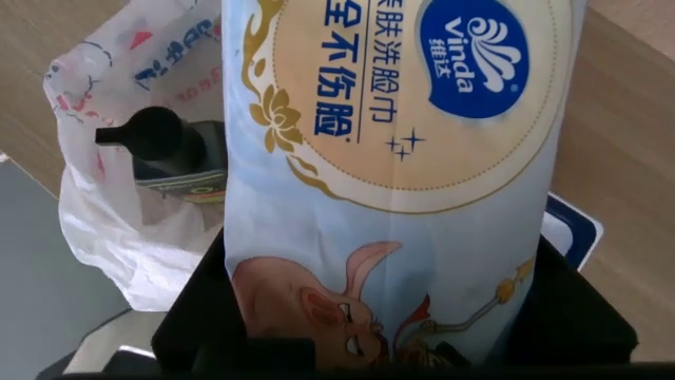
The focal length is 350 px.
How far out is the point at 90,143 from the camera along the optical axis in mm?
230

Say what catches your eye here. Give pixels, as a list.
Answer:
- round blue brand emblem [480,48]

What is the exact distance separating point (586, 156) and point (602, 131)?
0.035m

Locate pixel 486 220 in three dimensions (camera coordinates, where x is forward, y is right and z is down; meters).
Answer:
(0.065, 0.029, 0.006)

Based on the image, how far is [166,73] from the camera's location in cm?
31.6

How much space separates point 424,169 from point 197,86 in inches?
12.76

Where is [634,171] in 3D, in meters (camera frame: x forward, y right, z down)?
(0.342, 0.300, -0.019)

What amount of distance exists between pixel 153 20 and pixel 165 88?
5.9cm

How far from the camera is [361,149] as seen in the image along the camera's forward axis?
6.3cm

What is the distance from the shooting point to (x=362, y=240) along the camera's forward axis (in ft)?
0.215

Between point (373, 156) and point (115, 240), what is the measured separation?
201 millimetres

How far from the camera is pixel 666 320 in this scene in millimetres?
309

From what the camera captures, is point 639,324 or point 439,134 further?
point 639,324

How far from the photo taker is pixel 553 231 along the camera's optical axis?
0.843ft

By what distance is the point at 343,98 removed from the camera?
6.2 cm

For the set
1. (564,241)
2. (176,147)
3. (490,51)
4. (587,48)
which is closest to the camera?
(490,51)

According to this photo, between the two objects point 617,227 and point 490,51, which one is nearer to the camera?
point 490,51

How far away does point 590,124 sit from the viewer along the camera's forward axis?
351 mm
